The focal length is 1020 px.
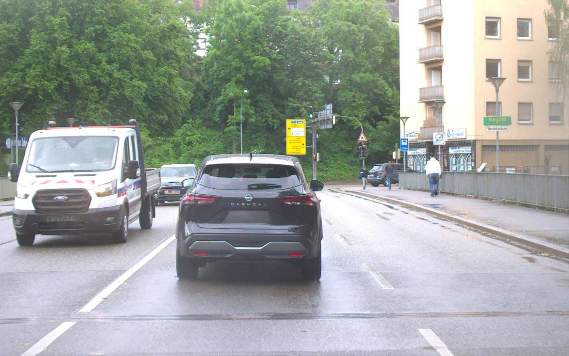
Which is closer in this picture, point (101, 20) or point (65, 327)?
point (65, 327)

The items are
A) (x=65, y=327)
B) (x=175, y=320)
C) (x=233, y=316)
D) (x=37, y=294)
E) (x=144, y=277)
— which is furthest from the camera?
(x=144, y=277)

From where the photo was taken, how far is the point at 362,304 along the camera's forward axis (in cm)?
1106

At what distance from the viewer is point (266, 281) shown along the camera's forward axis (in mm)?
12072

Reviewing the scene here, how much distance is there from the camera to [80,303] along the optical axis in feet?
35.4

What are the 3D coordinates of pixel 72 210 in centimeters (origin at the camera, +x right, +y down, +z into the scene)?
(-382, 65, 1842)

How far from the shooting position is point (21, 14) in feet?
225

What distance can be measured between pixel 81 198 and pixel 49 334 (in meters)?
9.55

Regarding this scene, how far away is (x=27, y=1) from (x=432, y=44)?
95.3 feet

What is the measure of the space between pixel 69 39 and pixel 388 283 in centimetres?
5571

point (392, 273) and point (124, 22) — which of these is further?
point (124, 22)

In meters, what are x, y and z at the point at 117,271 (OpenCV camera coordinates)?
(-2.24, 1.31, 13.75)

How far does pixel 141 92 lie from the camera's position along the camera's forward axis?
66574 mm

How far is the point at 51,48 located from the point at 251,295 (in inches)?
2181

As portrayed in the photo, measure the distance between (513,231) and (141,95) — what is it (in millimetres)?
49863

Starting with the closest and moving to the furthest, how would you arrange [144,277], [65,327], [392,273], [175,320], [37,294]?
1. [65,327]
2. [175,320]
3. [37,294]
4. [144,277]
5. [392,273]

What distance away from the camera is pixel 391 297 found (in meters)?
11.5

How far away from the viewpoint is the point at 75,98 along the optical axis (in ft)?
225

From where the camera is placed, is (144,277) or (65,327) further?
(144,277)

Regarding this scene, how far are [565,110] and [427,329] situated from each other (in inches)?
2530

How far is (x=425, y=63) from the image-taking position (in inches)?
2994

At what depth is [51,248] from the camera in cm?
1805

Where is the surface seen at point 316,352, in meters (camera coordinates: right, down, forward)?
(0.28, 1.46, 8.37)
